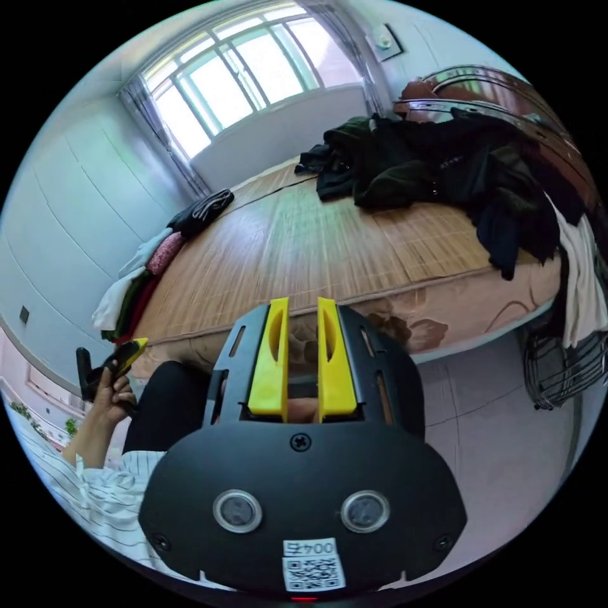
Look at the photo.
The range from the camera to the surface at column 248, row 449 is 4.2 cm.
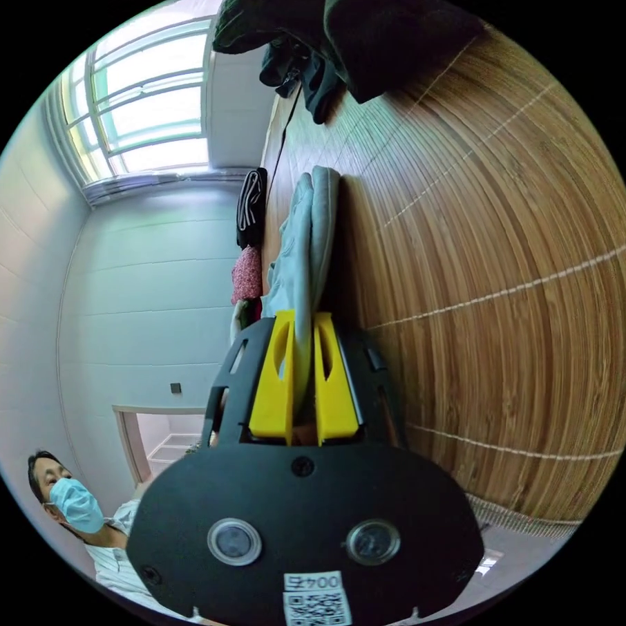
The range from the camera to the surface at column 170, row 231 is 170.2 cm.
